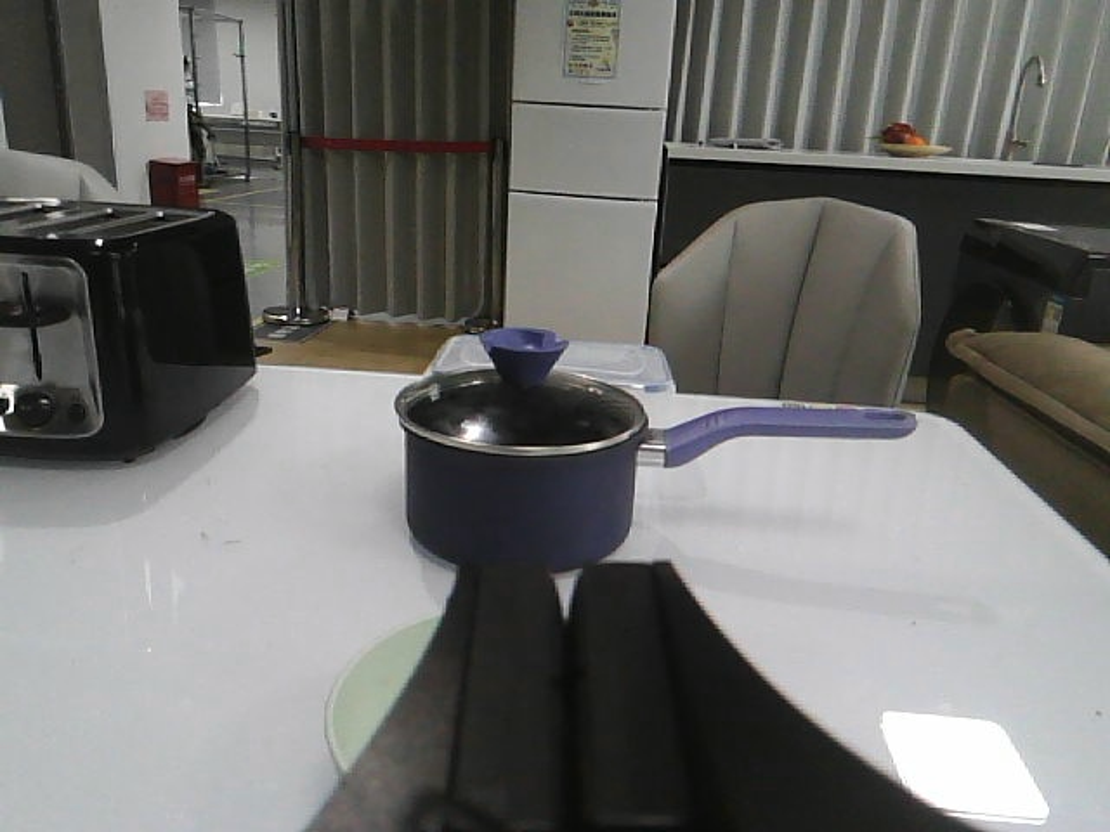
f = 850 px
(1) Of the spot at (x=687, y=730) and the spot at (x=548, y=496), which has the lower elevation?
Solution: spot at (x=548, y=496)
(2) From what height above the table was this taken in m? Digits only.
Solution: 0.281
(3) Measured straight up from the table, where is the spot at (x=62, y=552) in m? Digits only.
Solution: 0.000
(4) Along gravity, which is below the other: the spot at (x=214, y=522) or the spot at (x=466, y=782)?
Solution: spot at (x=214, y=522)
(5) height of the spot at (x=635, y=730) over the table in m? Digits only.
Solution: 0.225
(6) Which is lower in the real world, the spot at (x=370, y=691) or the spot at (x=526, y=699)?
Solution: spot at (x=370, y=691)
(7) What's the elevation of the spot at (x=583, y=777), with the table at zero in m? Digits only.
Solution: 0.224
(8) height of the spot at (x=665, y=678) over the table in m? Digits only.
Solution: 0.225
